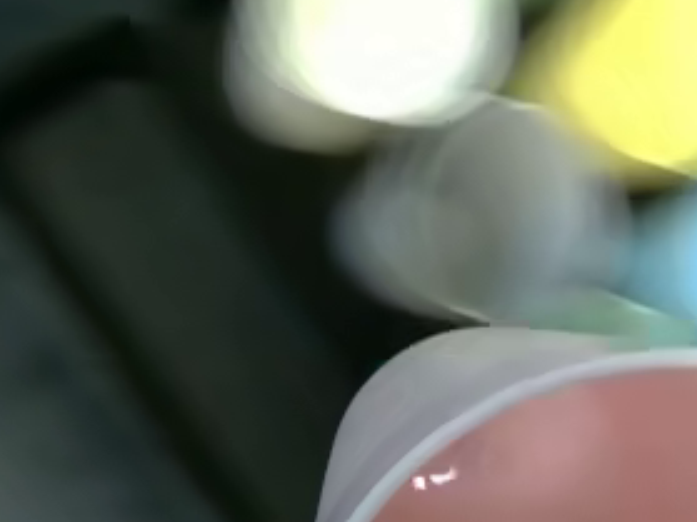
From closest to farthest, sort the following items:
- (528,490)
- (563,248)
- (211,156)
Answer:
(528,490)
(563,248)
(211,156)

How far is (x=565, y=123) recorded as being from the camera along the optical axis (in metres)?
0.29

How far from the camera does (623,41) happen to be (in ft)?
1.00

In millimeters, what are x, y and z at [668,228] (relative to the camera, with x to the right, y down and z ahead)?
(116, -11, 311)

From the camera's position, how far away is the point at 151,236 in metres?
0.32

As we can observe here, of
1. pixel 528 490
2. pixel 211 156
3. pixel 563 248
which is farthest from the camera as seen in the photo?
pixel 211 156

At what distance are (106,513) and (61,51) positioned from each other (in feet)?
0.59

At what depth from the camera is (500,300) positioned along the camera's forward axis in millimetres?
285

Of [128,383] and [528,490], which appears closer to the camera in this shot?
[528,490]

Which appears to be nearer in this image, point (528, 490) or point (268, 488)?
point (528, 490)

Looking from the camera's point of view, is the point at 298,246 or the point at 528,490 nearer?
the point at 528,490

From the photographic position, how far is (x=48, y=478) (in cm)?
28.9

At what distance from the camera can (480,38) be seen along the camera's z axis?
11.18 inches

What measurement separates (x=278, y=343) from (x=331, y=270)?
38 mm

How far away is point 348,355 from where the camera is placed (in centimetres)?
33.6

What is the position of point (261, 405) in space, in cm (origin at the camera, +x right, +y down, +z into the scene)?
(-3.6, 5.8, 32.1)

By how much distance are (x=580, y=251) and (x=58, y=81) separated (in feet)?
0.67

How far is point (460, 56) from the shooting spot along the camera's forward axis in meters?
0.28

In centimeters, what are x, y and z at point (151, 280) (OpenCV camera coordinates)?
(-7.8, 0.8, 31.3)

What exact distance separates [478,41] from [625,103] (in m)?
0.06

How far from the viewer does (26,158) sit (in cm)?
30.3

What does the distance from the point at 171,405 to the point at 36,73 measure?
0.14 m

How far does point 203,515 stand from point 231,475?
19 millimetres
